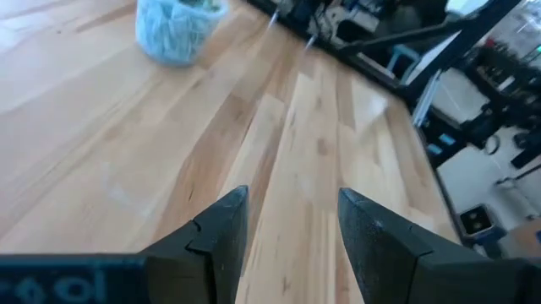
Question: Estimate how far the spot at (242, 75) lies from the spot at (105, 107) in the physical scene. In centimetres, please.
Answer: 21.3 centimetres

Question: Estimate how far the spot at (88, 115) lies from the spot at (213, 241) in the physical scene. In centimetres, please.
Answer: 24.5 centimetres

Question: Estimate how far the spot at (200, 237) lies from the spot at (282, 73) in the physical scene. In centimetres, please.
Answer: 46.2 centimetres

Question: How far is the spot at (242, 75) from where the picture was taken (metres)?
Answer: Estimated at 0.424 metres.

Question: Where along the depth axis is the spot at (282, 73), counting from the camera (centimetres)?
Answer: Estimated at 49.5 centimetres.

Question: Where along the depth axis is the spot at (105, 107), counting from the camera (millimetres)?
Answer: Somewhere near 260 millimetres.

